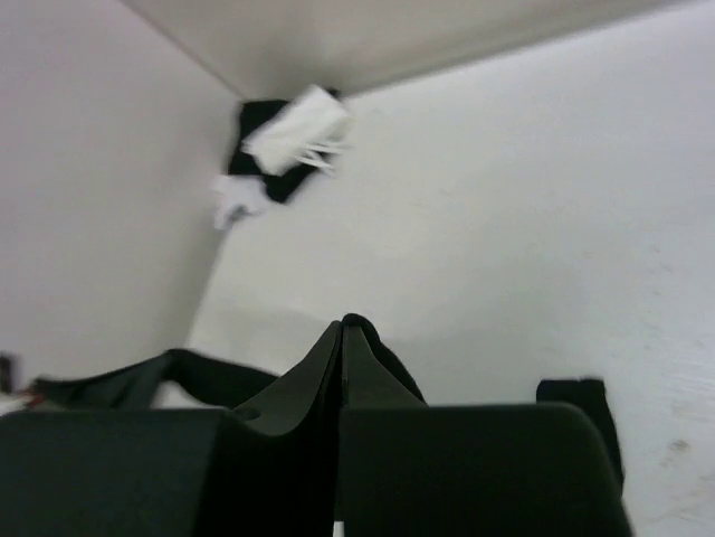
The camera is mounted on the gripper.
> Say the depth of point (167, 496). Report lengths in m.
0.030
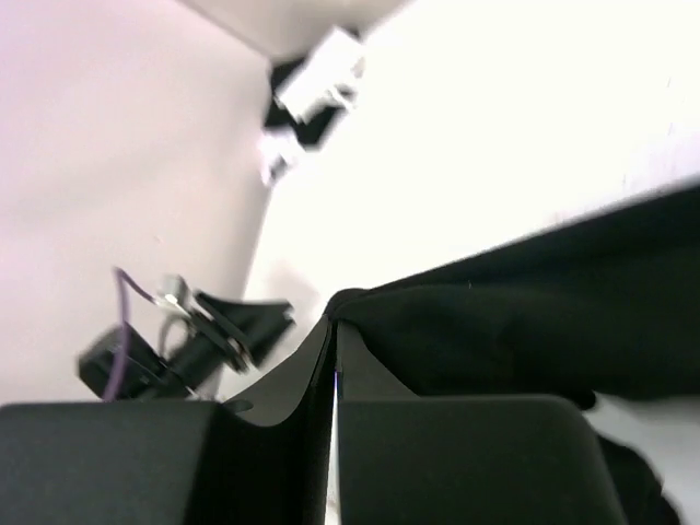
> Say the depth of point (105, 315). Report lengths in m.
0.765
